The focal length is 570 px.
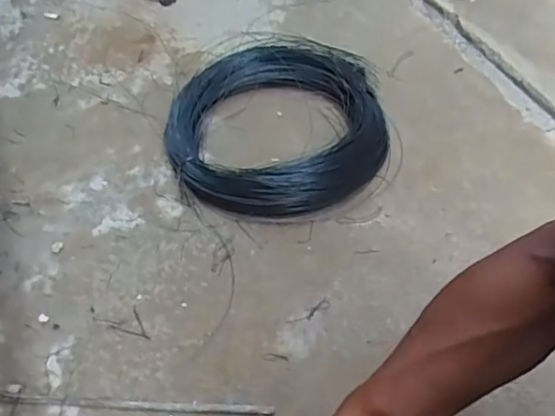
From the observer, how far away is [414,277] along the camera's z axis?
66.8 centimetres

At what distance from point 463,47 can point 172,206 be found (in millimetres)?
571

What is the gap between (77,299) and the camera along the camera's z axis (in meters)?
0.67

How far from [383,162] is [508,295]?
0.39 m

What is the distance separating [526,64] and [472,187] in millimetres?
286

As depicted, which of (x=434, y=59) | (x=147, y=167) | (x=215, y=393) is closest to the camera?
(x=215, y=393)

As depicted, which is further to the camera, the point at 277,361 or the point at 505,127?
the point at 505,127

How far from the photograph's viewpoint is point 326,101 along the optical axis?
862 mm

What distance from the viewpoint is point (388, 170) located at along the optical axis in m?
0.76

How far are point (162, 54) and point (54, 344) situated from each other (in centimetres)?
52.1

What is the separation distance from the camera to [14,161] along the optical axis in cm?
80.6

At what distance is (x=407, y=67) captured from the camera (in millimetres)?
894

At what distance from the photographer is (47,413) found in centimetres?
57.9

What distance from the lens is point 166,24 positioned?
101.3 centimetres

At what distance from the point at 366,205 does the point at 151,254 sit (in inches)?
10.87

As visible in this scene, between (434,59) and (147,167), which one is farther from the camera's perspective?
(434,59)

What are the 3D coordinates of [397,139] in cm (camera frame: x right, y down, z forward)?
(16.8, -9.6, 80.3)

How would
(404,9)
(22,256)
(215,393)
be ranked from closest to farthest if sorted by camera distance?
(215,393) < (22,256) < (404,9)

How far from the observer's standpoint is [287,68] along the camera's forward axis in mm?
864

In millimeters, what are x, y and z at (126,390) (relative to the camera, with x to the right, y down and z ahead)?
(-156, 188, 596)

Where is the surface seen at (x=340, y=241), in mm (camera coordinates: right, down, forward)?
(78, 41, 707)

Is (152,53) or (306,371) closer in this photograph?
(306,371)

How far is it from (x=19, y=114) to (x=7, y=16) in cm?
28.1
